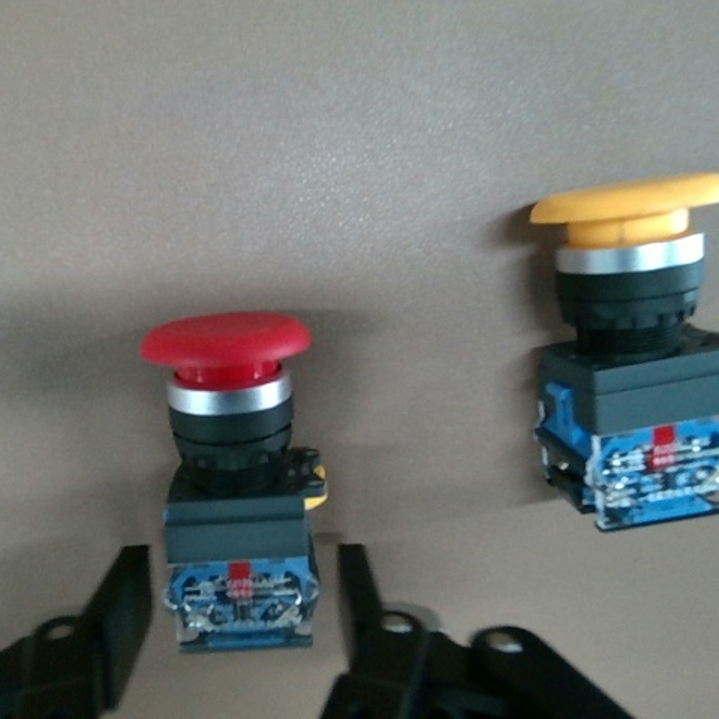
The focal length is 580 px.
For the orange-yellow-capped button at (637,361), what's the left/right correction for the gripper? right: 89 millimeters
